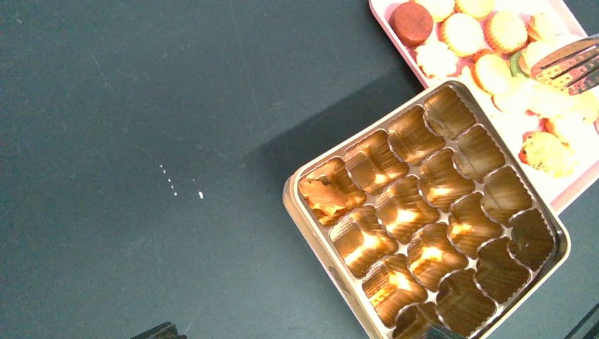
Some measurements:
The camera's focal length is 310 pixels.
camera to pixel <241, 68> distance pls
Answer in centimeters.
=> 28.3 cm
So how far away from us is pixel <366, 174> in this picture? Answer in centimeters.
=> 28.3 cm
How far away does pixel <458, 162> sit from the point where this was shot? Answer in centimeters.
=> 28.4 cm
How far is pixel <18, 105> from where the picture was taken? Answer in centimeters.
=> 24.4 cm
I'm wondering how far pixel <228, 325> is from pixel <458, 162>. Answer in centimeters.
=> 24.7 cm
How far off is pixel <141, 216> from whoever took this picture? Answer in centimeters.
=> 24.8 cm
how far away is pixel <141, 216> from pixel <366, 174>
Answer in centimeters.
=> 19.6 cm
